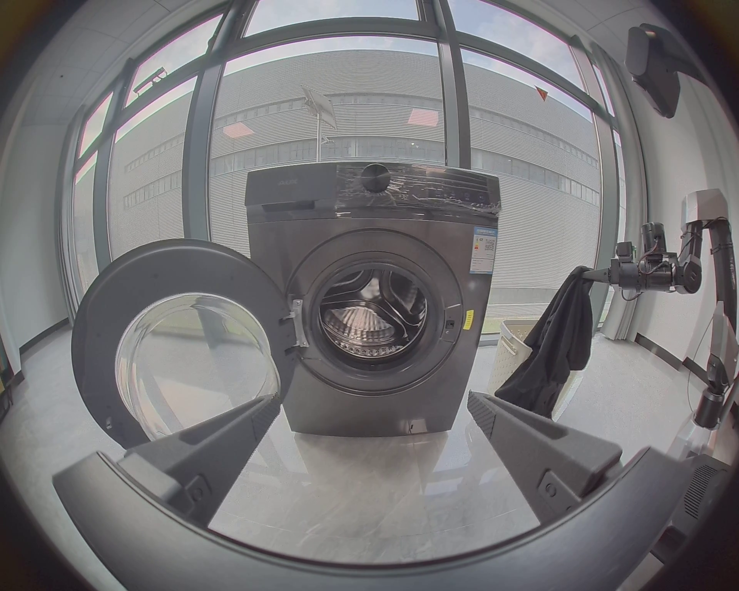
<question>From where this photo was taken, how far away is pixel (486, 282)?
A. 45 centimeters B. 21 centimeters</question>
<answer>A. 45 centimeters</answer>
<question>Check whether the distance from the camera to pixel (298, 394) is below 100 centimeters.
A. No B. Yes</question>
<answer>B. Yes</answer>
<question>How far away from the viewer does pixel (419, 214) sit?
A. 68 centimeters B. 40 centimeters</question>
<answer>B. 40 centimeters</answer>
<question>What's the distance from my viewpoint to pixel (476, 269)?
A. 25 centimeters B. 80 centimeters C. 14 centimeters D. 44 centimeters</question>
<answer>D. 44 centimeters</answer>
